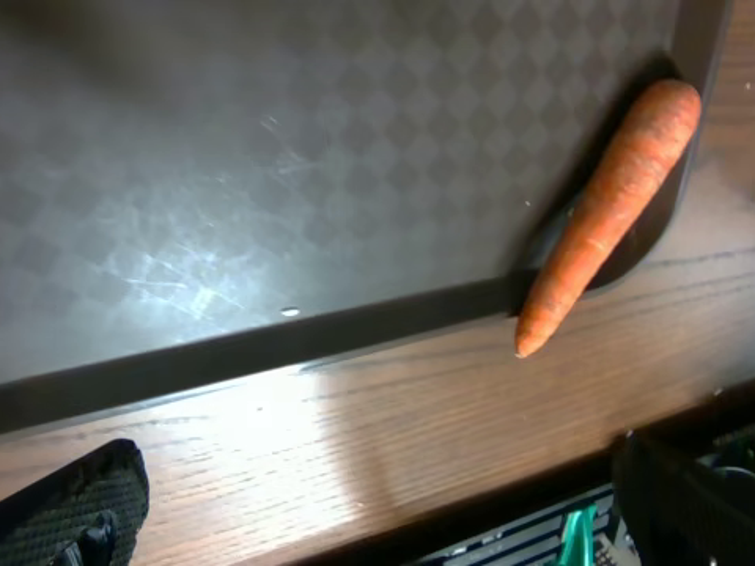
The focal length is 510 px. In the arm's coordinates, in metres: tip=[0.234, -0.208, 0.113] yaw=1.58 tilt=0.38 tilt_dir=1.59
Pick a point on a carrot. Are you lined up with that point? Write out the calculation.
Carrot: pixel (650, 140)
Where the gripper would land: (260, 243)
Gap right in the image ≈ 0.156 m
Gap up in the image ≈ 0.035 m
Image right, in the arm's axes = (cos(yaw), sin(yaw)) = (cos(1.58), sin(1.58)) = (-0.009, 1.000)
Image up, in the arm's axes = (-sin(yaw), cos(yaw)) = (-1.000, -0.009)
Move = gap right × image right + gap up × image up = 0.156 × (-0.009, 1.000) + 0.035 × (-1.000, -0.009) = (-0.036, 0.156) m
Target = tip + move = (0.234, -0.208) + (-0.036, 0.156) = (0.198, -0.052) m
Distance to move = √((-0.036)² + 0.156²) = 0.160 m
Lined up (within 0.02 m)? 0.160 ≥ 0.02, so no
